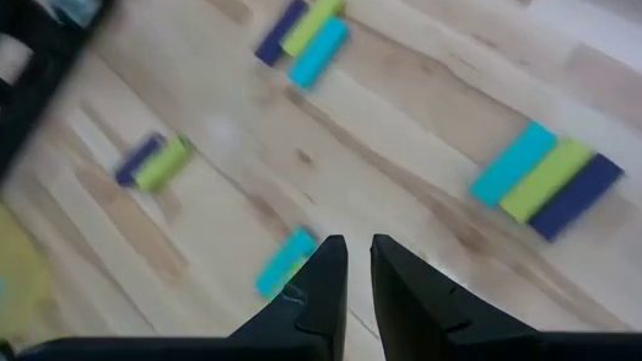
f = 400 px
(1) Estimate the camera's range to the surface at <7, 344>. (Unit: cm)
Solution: 54 cm.
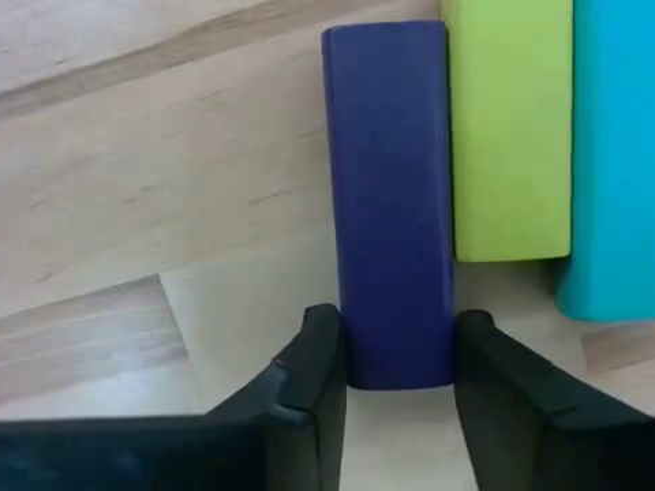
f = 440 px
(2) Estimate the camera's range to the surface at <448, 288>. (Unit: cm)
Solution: 9 cm.
